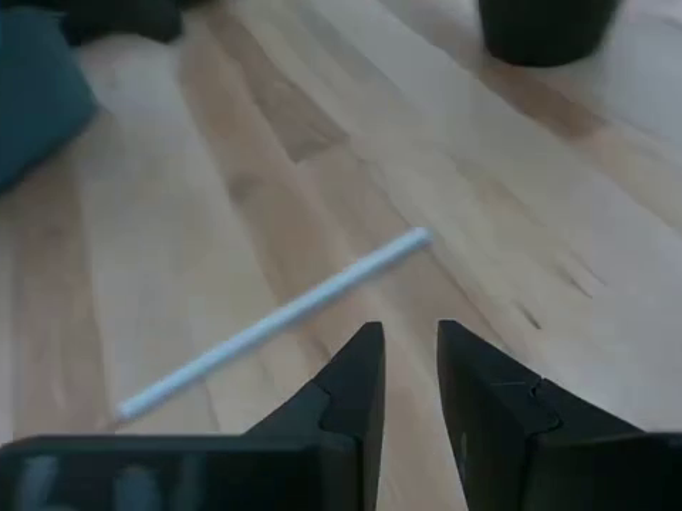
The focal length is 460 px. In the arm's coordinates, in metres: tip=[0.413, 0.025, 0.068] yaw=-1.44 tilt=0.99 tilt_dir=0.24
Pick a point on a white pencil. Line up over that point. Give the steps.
White pencil: at (414, 240)
Where the gripper would land: (429, 434)
Error right in the picture: about -0.001 m
Error up in the picture: about 0.095 m
Picture right, in the arm's axes = (cos(yaw), sin(yaw)) = (cos(-1.44), sin(-1.44)) = (0.130, -0.991)
Picture up, in the arm's axes = (-sin(yaw), cos(yaw)) = (0.991, 0.130)
Move = error right * picture right + error up * picture up = -0.001 * (0.130, -0.991) + 0.095 * (0.991, 0.130) = (0.094, 0.013) m
New position = tip + move = (0.413, 0.025) + (0.094, 0.013) = (0.507, 0.038) m
Distance to move = sqrt(0.094^2 + 0.013^2) = 0.095 m
Lined up before moving (within 0.02 m)? 0.095 >= 0.02, so no
